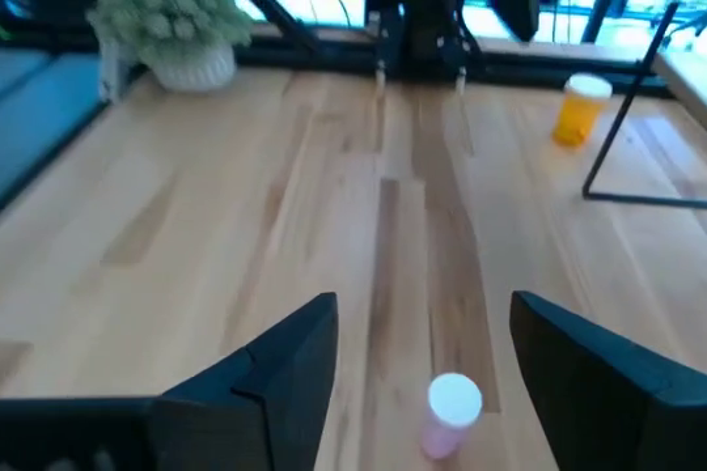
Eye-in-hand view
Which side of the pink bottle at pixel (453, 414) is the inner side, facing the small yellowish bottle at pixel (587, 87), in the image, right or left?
Right.
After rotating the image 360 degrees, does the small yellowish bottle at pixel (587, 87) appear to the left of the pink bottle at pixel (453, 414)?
No.
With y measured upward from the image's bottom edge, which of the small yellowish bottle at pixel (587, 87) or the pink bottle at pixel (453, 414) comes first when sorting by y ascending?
The pink bottle.
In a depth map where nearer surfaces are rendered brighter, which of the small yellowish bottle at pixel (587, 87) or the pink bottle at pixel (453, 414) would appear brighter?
The pink bottle.
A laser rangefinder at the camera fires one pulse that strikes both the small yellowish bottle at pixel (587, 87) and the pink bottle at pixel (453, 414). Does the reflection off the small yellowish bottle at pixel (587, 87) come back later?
Yes.
